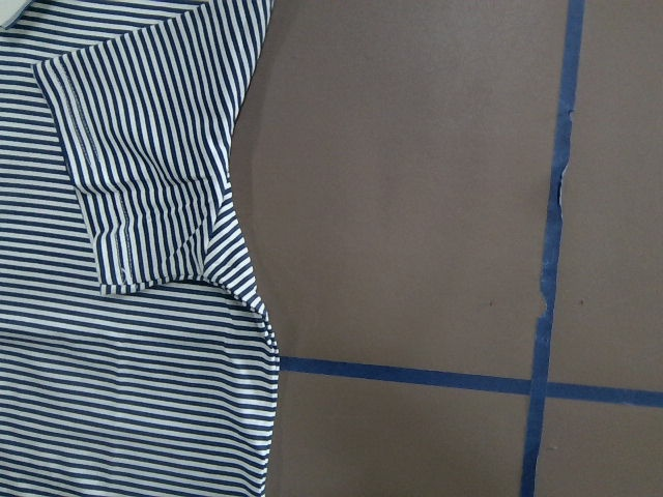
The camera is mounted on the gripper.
camera range to the point at column 300, row 270 (centimetres): 31.6
the point at column 604, row 147 distance from viewpoint (centimetres): 30.0
the point at column 6, row 86 depth value (centimetres): 32.5
